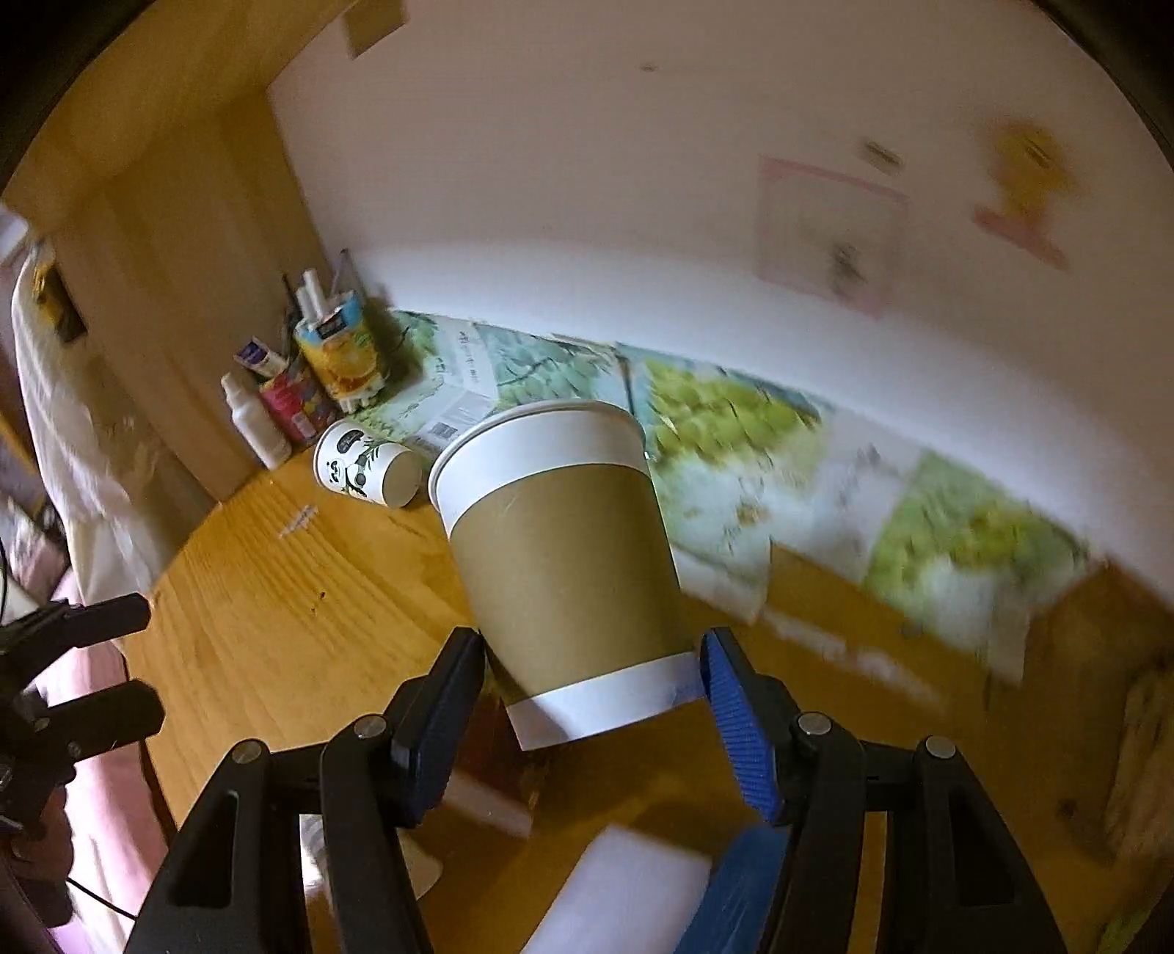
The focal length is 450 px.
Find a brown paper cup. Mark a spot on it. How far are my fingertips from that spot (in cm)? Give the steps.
Where the fingertips would meet: at (597, 643), depth ≈ 12.9 cm
Brown paper cup: at (544, 498), depth ≈ 10.7 cm
Forward = object depth - fingertip depth = 10.7 - 12.9 = -2.2 cm
Right of the fingertips ≈ -1.3 cm
Down from the fingertips ≈ -4.1 cm
Straight-line distance = √(forward² + right² + down²) = √((-2.2)² + (-1.3)² + (-4.1)²) = 4.8 cm
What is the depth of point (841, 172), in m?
0.134
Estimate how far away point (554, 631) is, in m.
0.102
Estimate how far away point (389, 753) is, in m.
0.072
